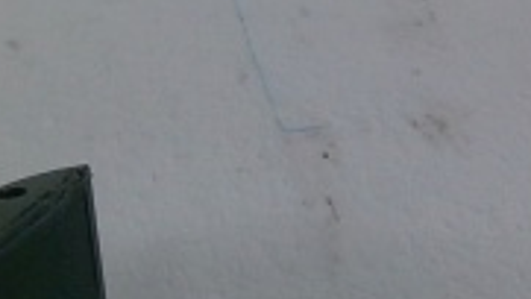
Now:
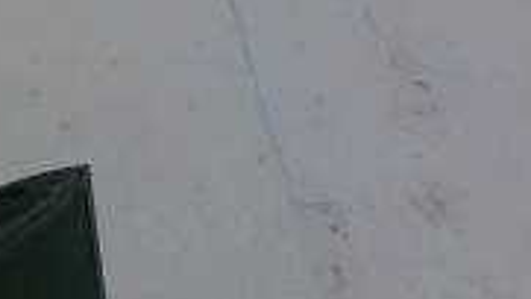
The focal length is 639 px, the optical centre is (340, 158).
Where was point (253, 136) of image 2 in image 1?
[231, 53]
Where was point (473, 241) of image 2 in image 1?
[479, 166]
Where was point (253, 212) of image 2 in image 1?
[234, 139]
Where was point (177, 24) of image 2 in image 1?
out of view
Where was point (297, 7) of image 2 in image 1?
out of view
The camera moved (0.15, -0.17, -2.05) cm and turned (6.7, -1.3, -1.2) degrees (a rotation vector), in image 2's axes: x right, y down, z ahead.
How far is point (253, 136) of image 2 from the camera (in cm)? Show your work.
Match in image 1: (231, 53)
Lens distortion: small
Without the rotation = (231, 53) rotated by (-6.7, 1.3, 1.2) degrees = (249, 127)
Disparity in y = 127 - 136 = -9 px, too small to triangulate
Depth ≈ 20.2 cm
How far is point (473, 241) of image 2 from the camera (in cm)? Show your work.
Match in image 1: (479, 166)
Lens distortion: small
Without the rotation = (479, 166) rotated by (-6.7, 1.3, 1.2) degrees = (495, 245)
Disparity in x = 495 - 473 = 22 px
Pixels from centre = 495 - 340 = 155 px
Depth = (focal length × move right - pixels from centre × move ahead) / disparity = (639 × 0.15 - 155 × (-2.05)) / 22 = (95.85 - (-317.75)) / 22 = 413.6 / 22 = 18.8 cm
